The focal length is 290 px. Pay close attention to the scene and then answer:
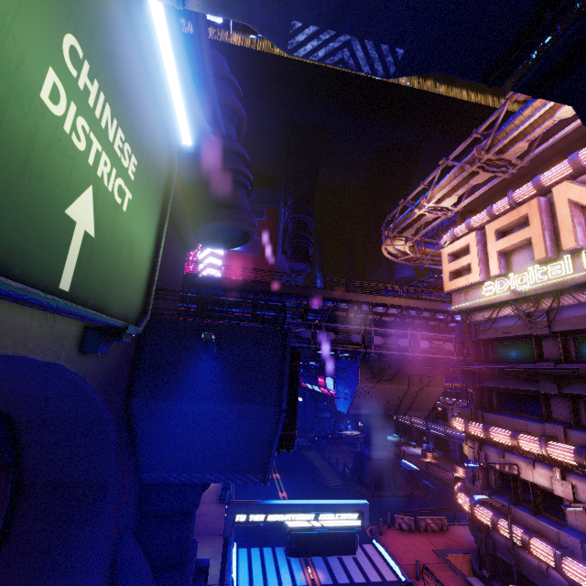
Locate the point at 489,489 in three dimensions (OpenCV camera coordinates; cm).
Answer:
(1217, 1217, 1816)

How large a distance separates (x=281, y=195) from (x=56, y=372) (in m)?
77.1

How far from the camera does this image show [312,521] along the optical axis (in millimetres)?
10711

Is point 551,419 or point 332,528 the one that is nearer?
point 332,528

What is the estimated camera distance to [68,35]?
149 inches

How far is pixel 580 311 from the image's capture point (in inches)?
554

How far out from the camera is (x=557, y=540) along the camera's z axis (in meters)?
14.0

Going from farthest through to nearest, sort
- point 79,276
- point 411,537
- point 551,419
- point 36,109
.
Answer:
point 411,537 > point 551,419 > point 79,276 > point 36,109

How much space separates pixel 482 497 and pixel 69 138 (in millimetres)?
21436

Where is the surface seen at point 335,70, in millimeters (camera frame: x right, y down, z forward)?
(9827, -51247, 67625)

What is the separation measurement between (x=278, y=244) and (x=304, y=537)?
67.0 metres

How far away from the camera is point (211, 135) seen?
10.1 m

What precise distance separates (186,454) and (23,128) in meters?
10.9

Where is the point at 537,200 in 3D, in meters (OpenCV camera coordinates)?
(12.52, -4.77, 15.04)

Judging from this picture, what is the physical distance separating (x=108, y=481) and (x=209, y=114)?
13578mm

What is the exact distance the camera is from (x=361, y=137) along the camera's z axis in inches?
2837

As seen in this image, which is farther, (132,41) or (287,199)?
(287,199)

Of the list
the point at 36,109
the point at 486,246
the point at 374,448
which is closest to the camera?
the point at 36,109

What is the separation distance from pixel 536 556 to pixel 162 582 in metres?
17.2

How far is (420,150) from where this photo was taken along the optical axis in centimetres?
7419

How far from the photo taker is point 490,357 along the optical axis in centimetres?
1947

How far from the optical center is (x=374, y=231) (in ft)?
255

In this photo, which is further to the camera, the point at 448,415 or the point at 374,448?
the point at 448,415
